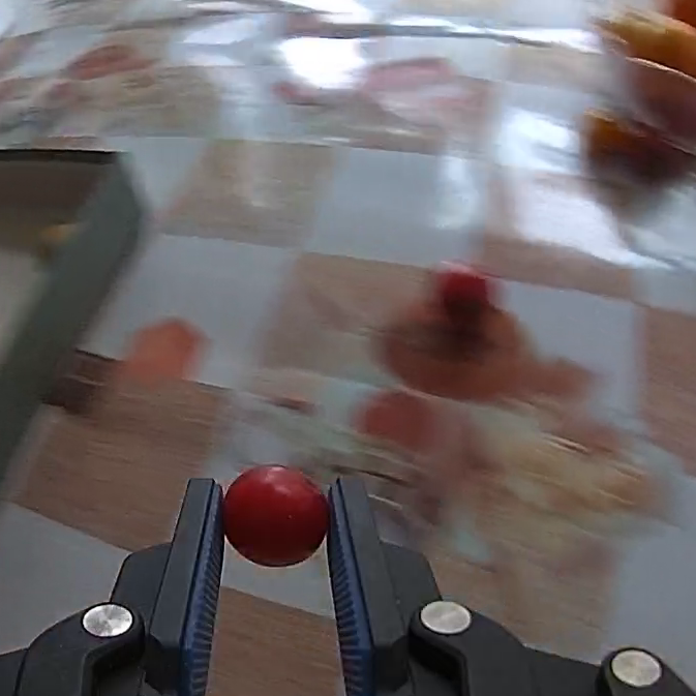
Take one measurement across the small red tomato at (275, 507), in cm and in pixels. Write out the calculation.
Actual size ≈ 1.9 cm
Opposite edges: (275, 465), (275, 566)
Size in the image = 566 − 465 = 101 px
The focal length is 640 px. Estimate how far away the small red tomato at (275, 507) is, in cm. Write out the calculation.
Distance from the camera = focal length × actual size ÷ size in the image = 640 × 1.9 ÷ 101 = 12.0 cm
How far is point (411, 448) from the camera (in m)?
0.19
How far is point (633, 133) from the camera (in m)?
0.23
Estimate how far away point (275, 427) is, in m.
0.20
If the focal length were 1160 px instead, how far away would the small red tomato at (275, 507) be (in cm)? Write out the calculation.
Distance from the camera = focal length × actual size ÷ size in the image = 1160 × 1.9 ÷ 101 = 21.8 cm
